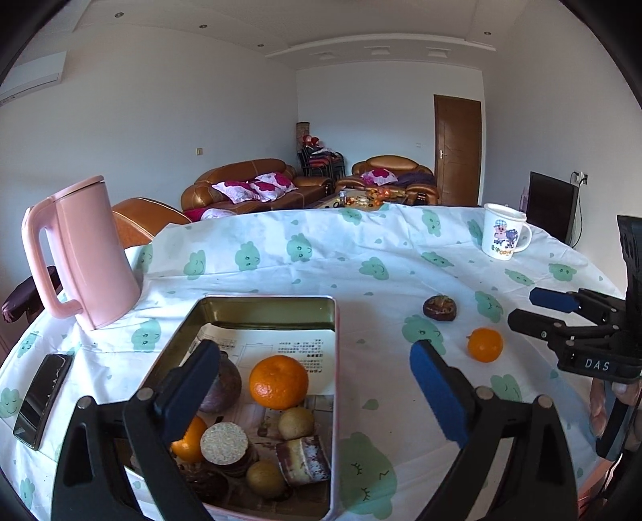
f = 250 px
- How far away from the viewer does the point at (191, 334) sit? (in mm)
- Somewhere near 224 mm.
- the depth at the point at (379, 409)? (in mm)
- 172 mm, roughly.
- Give an estimate of the distance between the point at (279, 407) and the point at (191, 334). (in mm)
- Roughly 125 mm.
